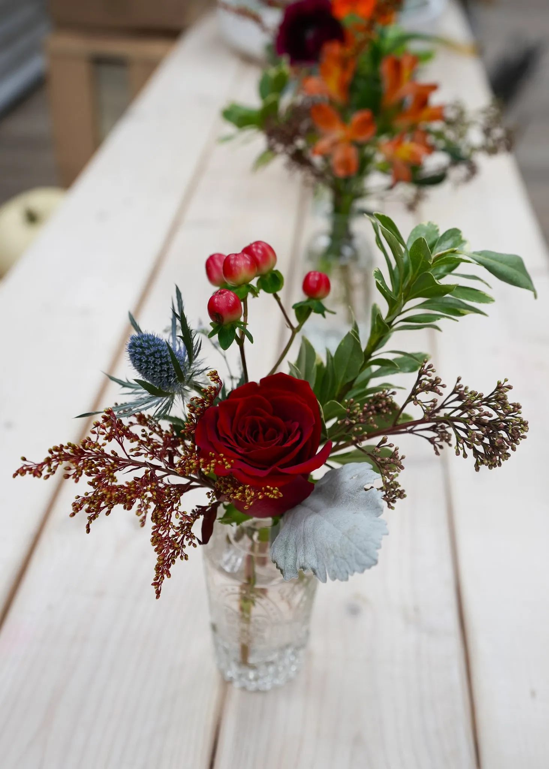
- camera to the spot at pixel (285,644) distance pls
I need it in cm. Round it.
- 72 cm, roughly.
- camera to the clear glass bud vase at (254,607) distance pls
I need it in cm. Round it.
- 70 cm, roughly.
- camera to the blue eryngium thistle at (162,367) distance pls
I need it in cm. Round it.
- 57 cm, roughly.
